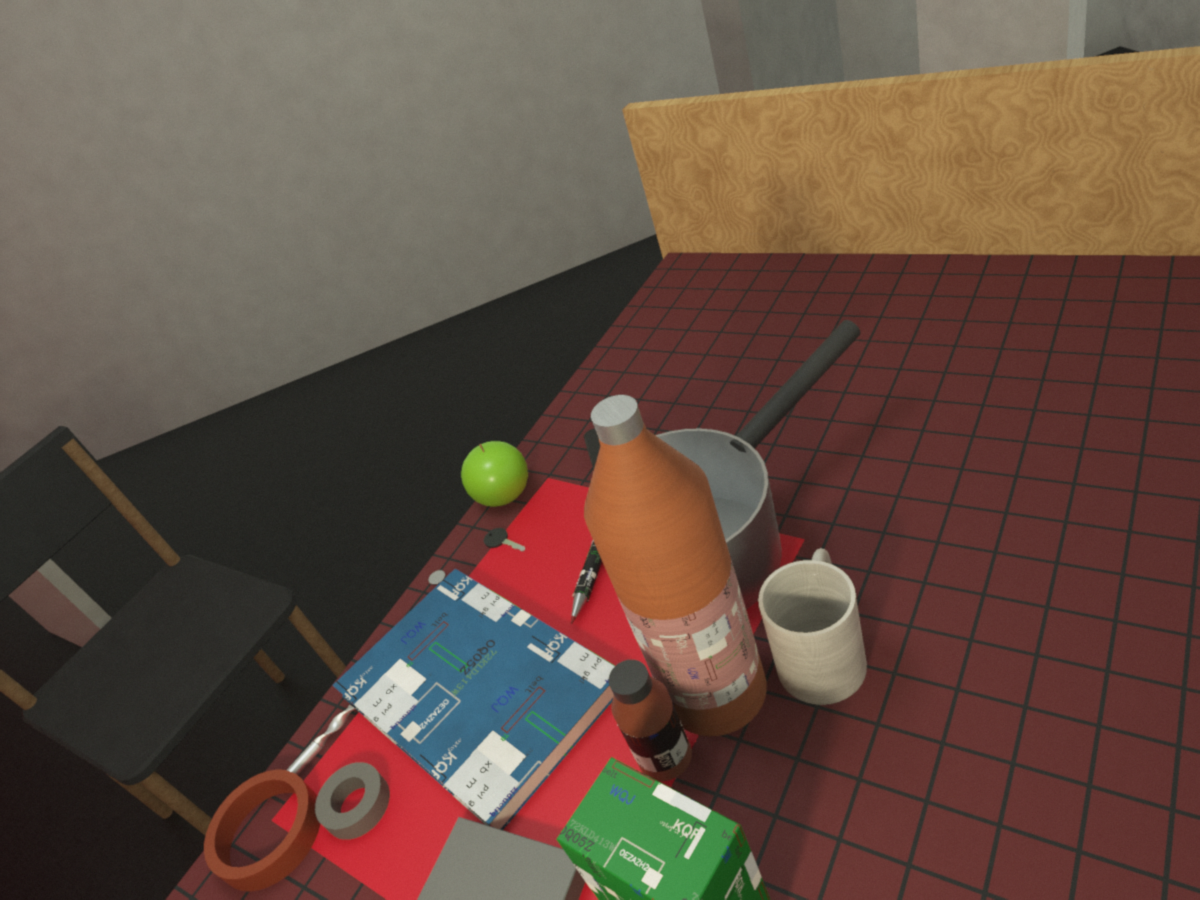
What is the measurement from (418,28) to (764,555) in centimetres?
261.5

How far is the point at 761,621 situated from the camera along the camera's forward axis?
775 millimetres

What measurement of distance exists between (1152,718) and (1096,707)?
0.114 ft

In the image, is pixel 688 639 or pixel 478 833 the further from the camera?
pixel 478 833

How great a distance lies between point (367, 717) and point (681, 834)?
1.375ft

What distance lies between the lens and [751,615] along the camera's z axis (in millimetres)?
783

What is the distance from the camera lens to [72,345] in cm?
311.6

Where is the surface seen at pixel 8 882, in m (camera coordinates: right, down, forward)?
(-1.358, 0.993, 1.999)

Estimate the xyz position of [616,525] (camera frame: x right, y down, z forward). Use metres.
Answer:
(0.011, 0.049, 0.563)

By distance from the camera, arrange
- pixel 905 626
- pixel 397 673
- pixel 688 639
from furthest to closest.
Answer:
pixel 397 673 → pixel 905 626 → pixel 688 639

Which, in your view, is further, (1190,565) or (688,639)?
(1190,565)

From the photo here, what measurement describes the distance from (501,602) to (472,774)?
0.590 ft

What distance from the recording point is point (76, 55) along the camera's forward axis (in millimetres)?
2625

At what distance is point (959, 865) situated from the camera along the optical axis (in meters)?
0.58

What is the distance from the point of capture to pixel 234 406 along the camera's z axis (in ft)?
11.14

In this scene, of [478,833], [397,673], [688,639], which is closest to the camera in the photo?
[688,639]

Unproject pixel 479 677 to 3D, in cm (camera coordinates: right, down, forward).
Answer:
(-11.0, 20.7, 79.3)

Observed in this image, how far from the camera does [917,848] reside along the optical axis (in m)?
0.60

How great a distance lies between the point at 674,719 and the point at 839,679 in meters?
0.13

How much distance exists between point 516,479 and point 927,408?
0.45 m

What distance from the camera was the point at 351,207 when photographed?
3089 millimetres

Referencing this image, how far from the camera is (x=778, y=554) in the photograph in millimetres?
808
